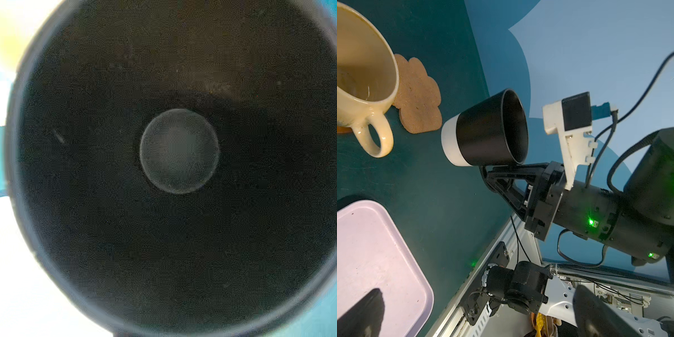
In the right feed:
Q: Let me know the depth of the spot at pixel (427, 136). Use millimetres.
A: Somewhere near 343 mm.
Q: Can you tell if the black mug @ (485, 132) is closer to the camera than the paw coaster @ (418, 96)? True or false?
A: true
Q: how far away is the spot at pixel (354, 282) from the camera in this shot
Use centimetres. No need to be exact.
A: Roughly 21 cm from the viewpoint.
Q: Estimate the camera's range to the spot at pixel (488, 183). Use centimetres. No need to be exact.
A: Approximately 28 cm.
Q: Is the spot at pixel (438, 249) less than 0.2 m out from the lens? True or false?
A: false
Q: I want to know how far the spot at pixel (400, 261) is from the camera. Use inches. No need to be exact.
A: About 11 in from the camera.
